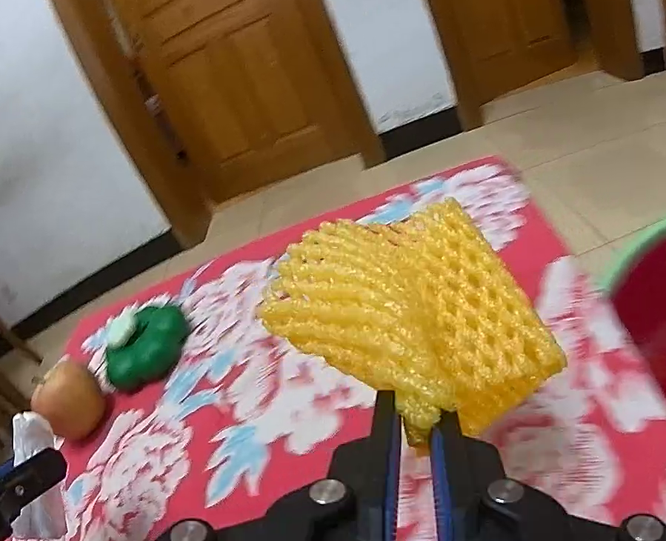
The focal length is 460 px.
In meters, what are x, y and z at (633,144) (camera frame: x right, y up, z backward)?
(1.028, 0.459, -1.294)

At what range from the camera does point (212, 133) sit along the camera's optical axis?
2077 millimetres

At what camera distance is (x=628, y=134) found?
135.4cm

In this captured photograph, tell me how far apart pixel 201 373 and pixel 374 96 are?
1.62 m

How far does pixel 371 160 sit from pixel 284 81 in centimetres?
53.3

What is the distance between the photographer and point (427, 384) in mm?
118

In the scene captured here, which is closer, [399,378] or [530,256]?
[399,378]

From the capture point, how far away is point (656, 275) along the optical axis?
0.904 feet

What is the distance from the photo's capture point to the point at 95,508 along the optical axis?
10.85 inches

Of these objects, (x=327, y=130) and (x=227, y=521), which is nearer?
(x=227, y=521)

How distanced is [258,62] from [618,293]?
1.91m

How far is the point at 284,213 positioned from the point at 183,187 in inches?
21.10

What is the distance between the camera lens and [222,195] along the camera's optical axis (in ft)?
7.37

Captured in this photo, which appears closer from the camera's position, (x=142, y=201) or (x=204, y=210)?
(x=142, y=201)

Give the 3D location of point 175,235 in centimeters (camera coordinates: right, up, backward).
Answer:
(-72.8, 16.3, -200.0)

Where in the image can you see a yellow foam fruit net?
[410,301]

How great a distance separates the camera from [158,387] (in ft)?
1.16

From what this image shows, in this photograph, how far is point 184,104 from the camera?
1.99 metres
